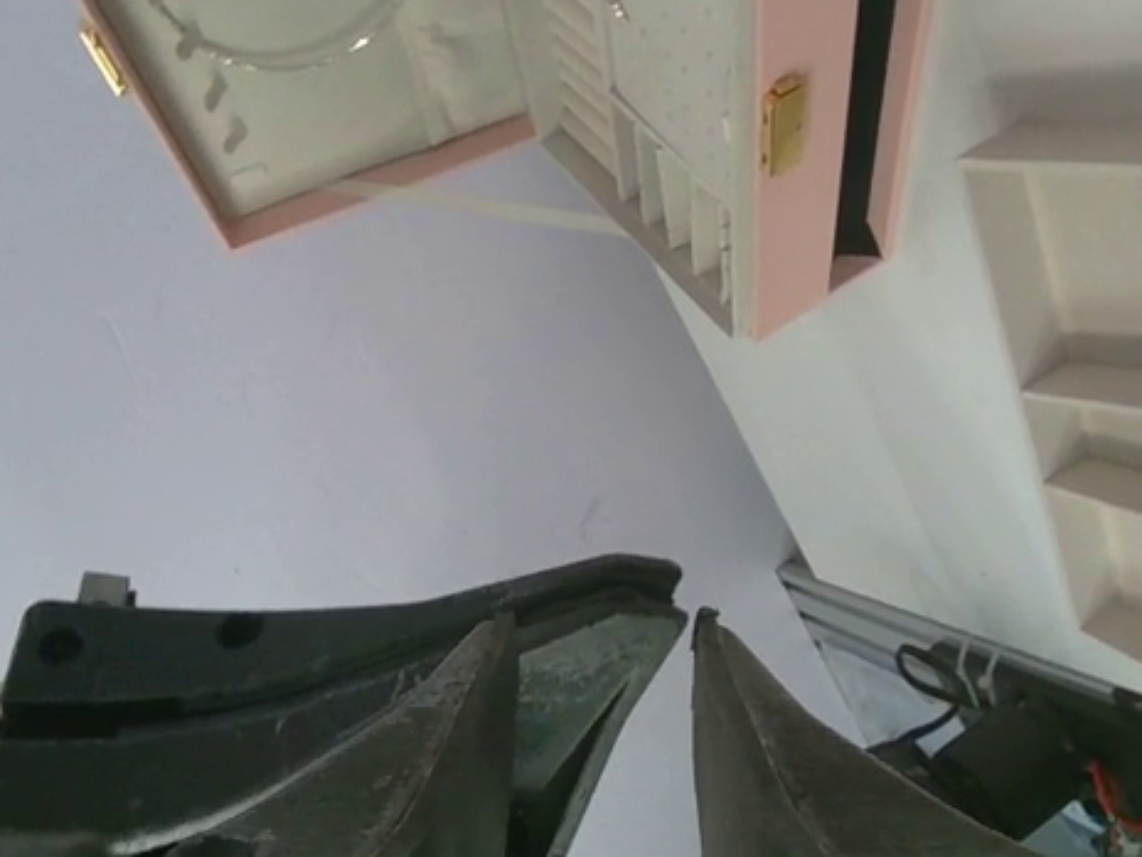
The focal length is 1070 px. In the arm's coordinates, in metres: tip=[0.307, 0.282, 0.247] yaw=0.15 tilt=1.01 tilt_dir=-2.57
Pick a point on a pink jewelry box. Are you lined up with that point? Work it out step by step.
Pink jewelry box: pixel (717, 97)
Where the gripper would land if lowered vertically: right of the picture
Offset right in the picture ≈ -0.162 m
Offset up in the picture ≈ -0.153 m
Picture right, in the arm's axes = (cos(yaw), sin(yaw)) = (cos(0.15), sin(0.15)) = (0.989, 0.149)
Picture up, in the arm's axes = (-sin(yaw), cos(yaw)) = (-0.149, 0.989)
Move = offset right × picture right + offset up × picture up = -0.162 × (0.989, 0.149) + (-0.153) × (-0.149, 0.989) = (-0.137, -0.175) m
Goal = tip + move = (0.307, 0.282) + (-0.137, -0.175) = (0.170, 0.107) m
Distance to move = √((-0.137)² + (-0.175)²) = 0.222 m
Lined up (within 0.02 m)? 0.222 ≥ 0.02, so no
